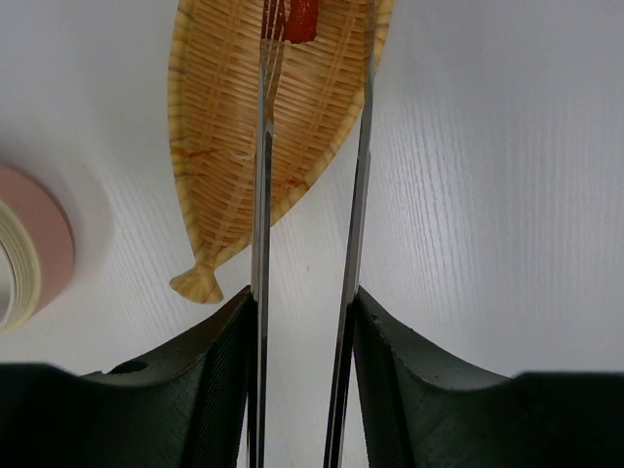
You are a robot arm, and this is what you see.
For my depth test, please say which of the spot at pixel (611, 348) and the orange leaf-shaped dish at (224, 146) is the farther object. the spot at pixel (611, 348)
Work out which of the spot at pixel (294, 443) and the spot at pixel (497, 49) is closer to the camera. the spot at pixel (497, 49)
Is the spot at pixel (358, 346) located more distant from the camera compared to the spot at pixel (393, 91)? no
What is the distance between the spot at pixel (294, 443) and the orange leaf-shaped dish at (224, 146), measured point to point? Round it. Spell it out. twenty-five centimetres
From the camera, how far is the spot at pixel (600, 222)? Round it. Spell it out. twenty-four centimetres
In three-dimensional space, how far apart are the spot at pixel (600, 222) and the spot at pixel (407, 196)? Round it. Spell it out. thirteen centimetres
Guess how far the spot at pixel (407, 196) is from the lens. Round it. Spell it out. twenty-five centimetres
